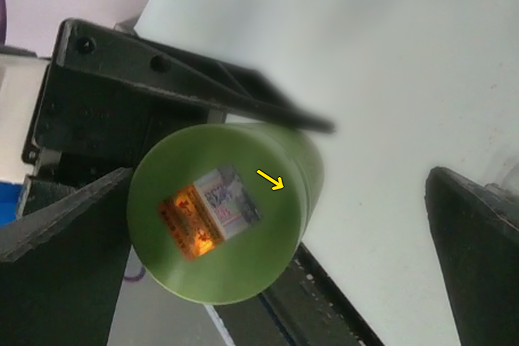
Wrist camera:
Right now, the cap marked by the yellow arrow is two centimetres from the gripper tips.
